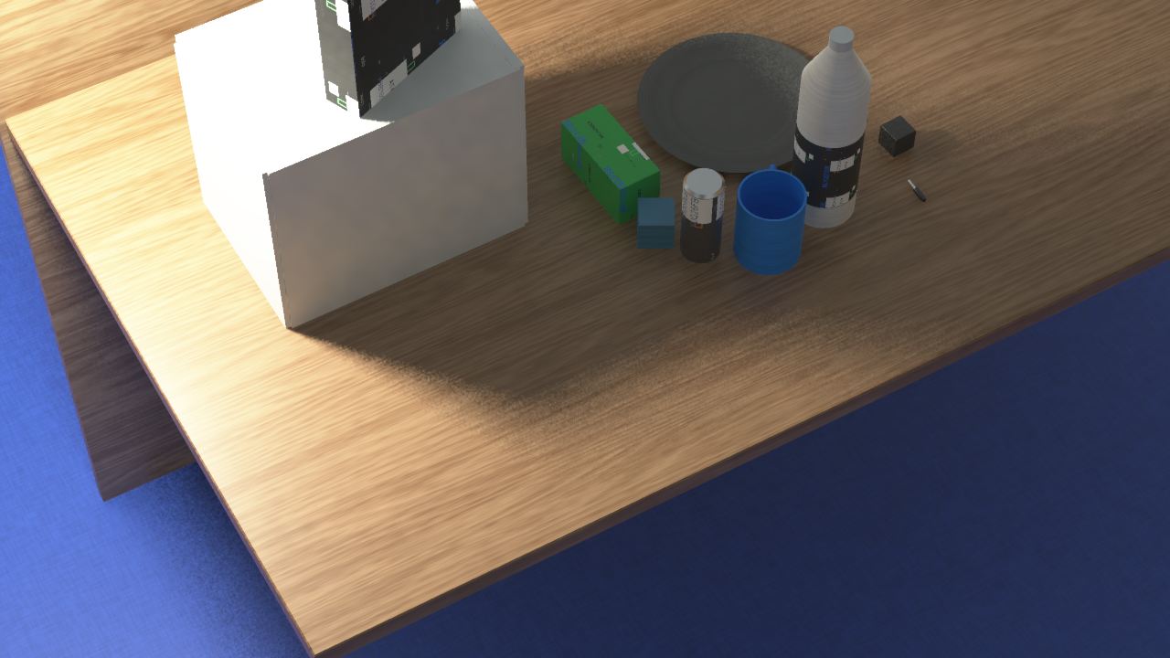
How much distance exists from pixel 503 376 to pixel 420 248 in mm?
208

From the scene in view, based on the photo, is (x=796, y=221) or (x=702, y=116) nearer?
(x=796, y=221)

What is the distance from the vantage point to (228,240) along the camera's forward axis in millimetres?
3094

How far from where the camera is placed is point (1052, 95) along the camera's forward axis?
10.695 feet

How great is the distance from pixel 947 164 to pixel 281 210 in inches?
36.26

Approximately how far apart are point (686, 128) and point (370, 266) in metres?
0.502

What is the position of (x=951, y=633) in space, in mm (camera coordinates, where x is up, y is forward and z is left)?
(-488, 3793, -588)

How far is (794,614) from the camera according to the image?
3.814 m

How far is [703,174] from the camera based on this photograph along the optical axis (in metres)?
2.988

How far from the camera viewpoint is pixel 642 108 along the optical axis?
3223mm

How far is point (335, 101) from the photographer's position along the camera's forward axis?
2.838 metres

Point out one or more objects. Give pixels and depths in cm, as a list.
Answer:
- can [702,215]: 299.1 cm
- plate [724,101]: 324.5 cm

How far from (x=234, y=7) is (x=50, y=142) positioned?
0.320m

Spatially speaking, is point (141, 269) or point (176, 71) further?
point (176, 71)

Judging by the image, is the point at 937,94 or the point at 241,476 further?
the point at 937,94

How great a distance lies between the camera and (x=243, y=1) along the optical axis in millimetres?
3302

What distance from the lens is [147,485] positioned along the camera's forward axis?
13.015 feet

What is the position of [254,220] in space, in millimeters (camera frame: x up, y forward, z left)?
(133, 2910, 406)
